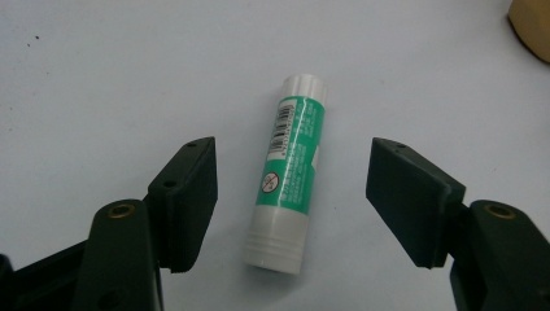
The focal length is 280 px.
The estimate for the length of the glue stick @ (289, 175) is 9 cm.
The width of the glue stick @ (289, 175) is 2 cm.
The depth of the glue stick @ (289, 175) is 13 cm.
